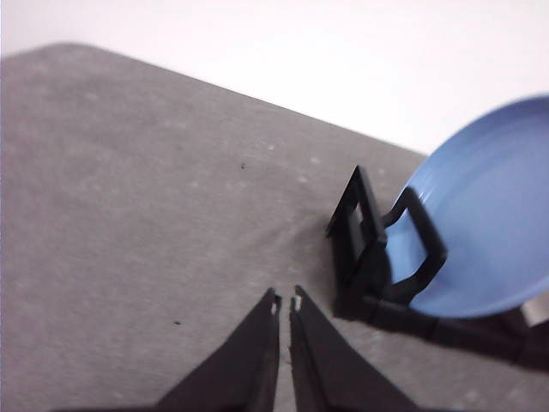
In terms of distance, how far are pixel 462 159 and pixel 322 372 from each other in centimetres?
36.4

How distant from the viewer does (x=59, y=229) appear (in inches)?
11.57

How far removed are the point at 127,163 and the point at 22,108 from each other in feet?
0.47

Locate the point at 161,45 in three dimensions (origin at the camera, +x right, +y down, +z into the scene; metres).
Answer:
(-0.215, -0.276, 0.678)

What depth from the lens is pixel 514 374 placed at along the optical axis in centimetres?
31.4

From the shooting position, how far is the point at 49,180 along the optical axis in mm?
338

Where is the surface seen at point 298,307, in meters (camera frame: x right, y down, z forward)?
(0.004, 0.029, 0.111)

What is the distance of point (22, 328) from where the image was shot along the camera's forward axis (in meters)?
0.22

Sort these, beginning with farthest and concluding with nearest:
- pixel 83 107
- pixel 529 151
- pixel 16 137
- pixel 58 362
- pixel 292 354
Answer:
pixel 83 107 > pixel 16 137 > pixel 529 151 > pixel 58 362 > pixel 292 354

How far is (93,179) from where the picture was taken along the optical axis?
0.36m

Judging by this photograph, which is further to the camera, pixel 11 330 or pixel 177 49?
pixel 177 49

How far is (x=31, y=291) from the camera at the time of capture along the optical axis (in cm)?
24.3

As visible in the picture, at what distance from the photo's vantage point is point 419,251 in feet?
1.17

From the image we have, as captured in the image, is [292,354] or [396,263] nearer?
[292,354]

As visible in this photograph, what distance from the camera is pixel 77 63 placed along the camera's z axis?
0.59 metres

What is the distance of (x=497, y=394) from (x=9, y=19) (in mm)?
870

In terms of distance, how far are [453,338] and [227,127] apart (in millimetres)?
397

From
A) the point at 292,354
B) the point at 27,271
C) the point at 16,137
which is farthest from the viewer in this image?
the point at 16,137

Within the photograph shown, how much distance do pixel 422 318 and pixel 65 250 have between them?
269 millimetres

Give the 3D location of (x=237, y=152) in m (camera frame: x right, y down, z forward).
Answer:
(-0.063, -0.069, 0.503)

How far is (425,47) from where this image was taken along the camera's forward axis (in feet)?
2.14

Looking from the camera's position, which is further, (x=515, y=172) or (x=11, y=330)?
(x=515, y=172)

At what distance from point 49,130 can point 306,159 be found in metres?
0.31
